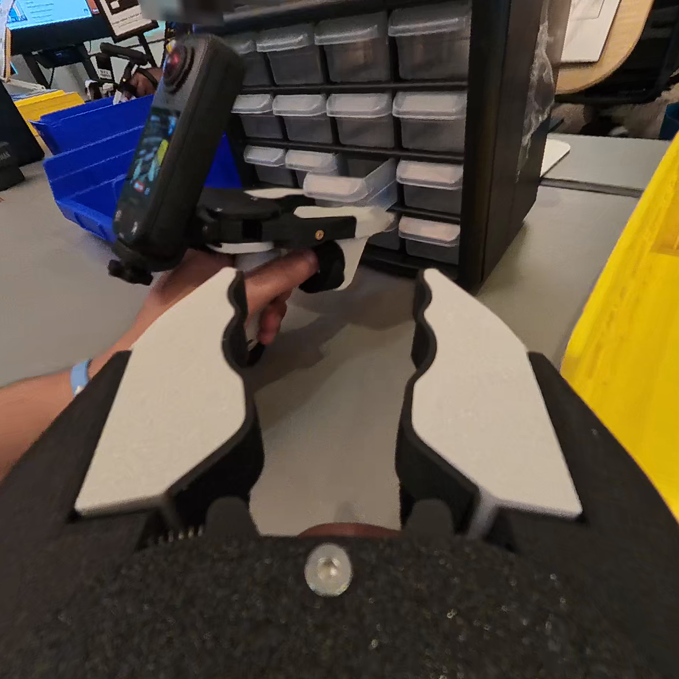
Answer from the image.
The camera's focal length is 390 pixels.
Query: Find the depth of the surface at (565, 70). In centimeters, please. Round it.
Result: 34 centimeters.
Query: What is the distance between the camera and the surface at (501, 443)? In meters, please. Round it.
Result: 0.07 meters.
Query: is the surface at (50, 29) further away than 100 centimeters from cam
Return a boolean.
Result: True
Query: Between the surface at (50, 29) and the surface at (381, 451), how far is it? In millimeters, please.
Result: 4222 millimeters.
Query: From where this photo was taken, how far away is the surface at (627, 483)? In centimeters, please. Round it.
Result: 7 centimeters.
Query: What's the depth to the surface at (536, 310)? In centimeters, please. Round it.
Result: 30 centimeters.
